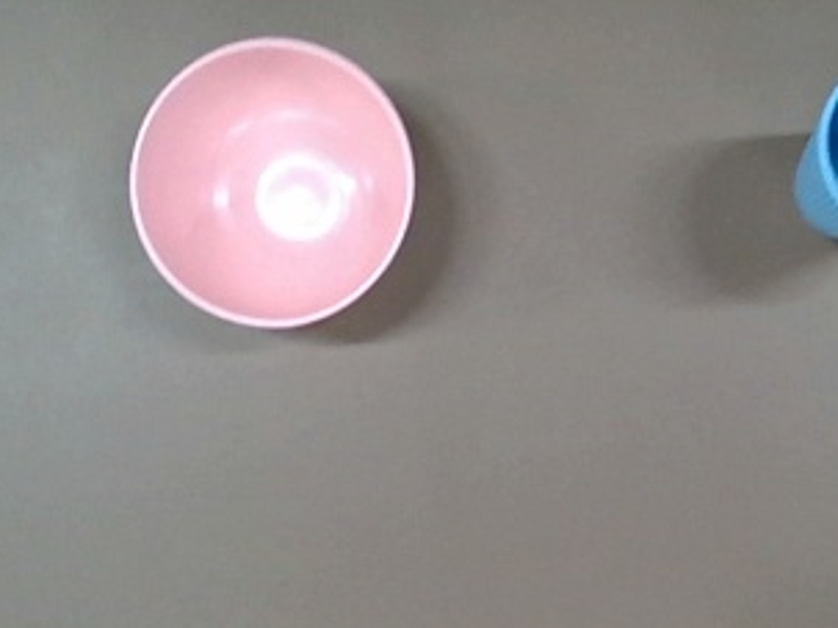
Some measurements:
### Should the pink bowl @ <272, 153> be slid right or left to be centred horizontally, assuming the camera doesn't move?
Right

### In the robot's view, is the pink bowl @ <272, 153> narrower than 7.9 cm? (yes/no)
No

